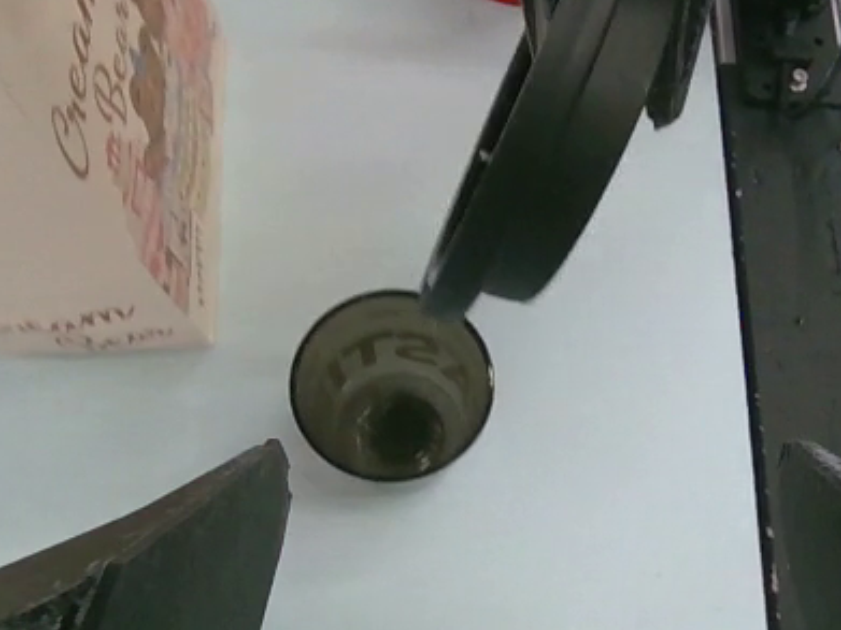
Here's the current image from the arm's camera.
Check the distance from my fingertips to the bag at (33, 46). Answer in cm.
22.9cm

